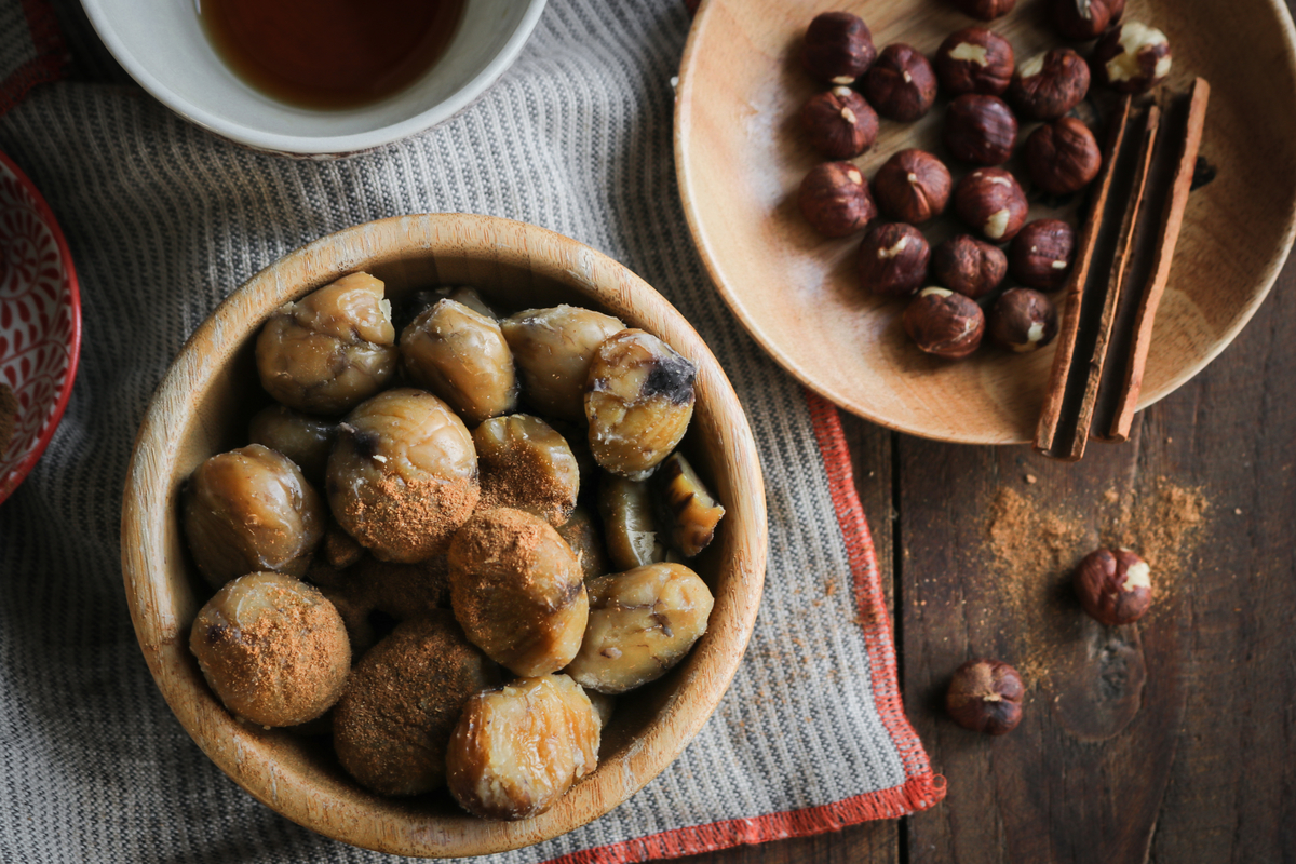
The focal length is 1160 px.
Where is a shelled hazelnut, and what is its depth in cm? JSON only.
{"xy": [913, 187], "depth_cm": 24.3}
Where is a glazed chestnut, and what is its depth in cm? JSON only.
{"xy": [403, 474], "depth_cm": 17.4}
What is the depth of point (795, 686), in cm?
24.3
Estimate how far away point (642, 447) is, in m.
0.184
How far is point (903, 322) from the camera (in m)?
0.247
